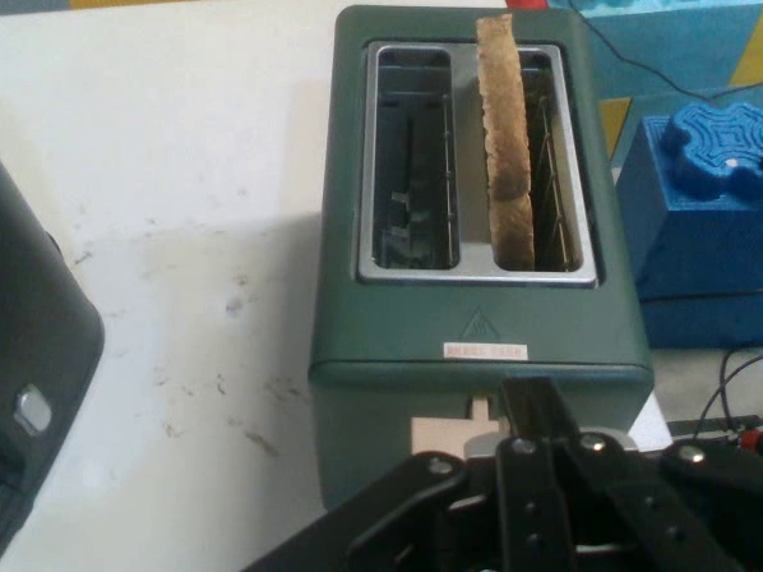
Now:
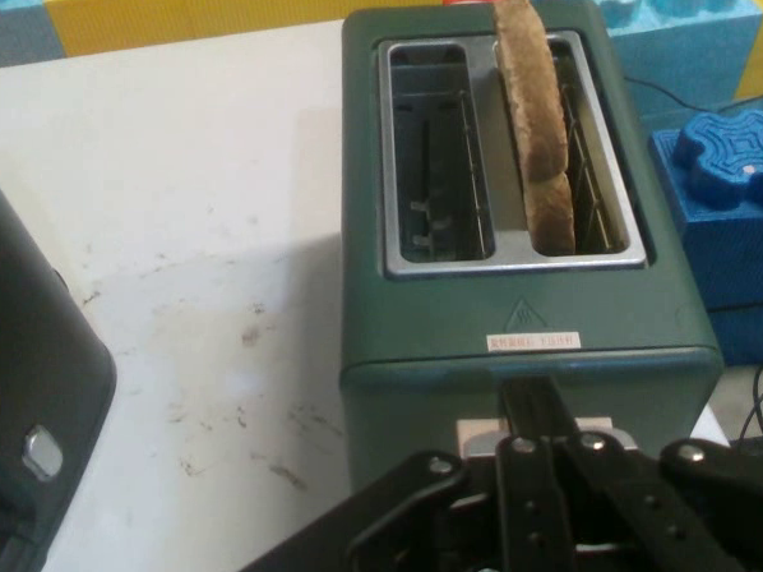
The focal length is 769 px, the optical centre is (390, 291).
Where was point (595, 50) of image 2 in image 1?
[573, 64]
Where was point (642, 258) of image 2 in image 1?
[592, 278]
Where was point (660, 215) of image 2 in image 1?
[614, 236]
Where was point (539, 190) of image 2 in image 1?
[503, 209]
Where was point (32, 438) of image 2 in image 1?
[24, 396]
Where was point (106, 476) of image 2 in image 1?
[91, 432]
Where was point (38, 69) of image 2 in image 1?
[40, 23]
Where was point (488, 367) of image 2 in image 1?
[442, 372]
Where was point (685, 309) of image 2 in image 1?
[625, 329]
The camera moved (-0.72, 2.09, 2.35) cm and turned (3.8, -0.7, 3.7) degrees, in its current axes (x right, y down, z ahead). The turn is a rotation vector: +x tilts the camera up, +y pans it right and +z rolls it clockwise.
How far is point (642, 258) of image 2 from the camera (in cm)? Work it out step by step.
In image 1: (592, 278)
Lens distortion: small
Corrected for the turn = (592, 278) rotated by (-3.8, 0.7, -3.7) degrees = (603, 316)
Parallax in y = 316 - 258 = 58 px
Pixels from centre = 316 - 291 = 25 px
Depth = (focal length * move down - pixels from centre * move ahead) / parallax = (769 * 2.09 - 25 * 2.35) / 58 = (1607.21 - 58.75) / 58 = 1548.46 / 58 = 26.7 cm
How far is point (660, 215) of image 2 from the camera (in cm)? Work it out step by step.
In image 1: (614, 236)
Lens distortion: small
Corrected for the turn = (614, 236) rotated by (-3.8, 0.7, -3.7) degrees = (621, 272)
Parallax in y = 272 - 215 = 57 px
Pixels from centre = 272 - 291 = -19 px
Depth = (focal length * move down - pixels from centre * move ahead) / parallax = (769 * 2.09 - (-19) * 2.35) / 57 = (1607.21 - (-44.65)) / 57 = 1651.86 / 57 = 29.0 cm
